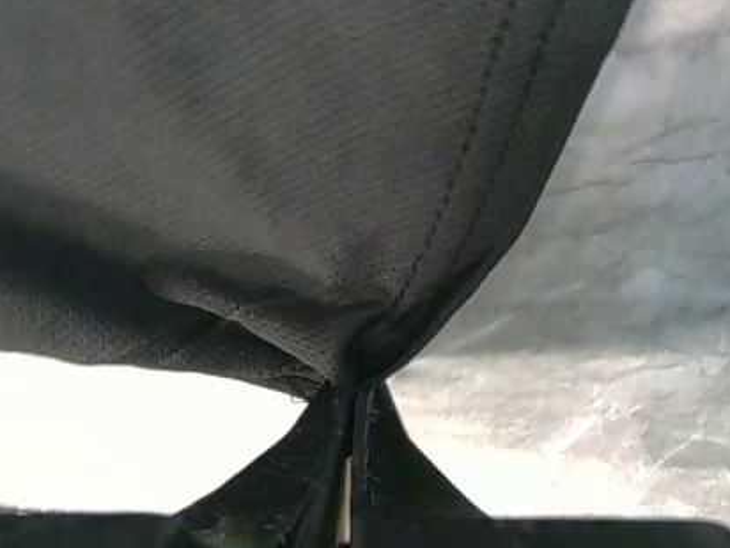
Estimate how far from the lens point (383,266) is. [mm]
136 millimetres
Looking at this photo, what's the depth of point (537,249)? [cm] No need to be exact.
13 centimetres
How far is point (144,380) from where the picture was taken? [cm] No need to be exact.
18 centimetres
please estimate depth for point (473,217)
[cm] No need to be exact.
13 centimetres
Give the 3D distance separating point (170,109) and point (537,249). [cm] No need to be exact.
7 centimetres
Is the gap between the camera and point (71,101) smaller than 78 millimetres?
no
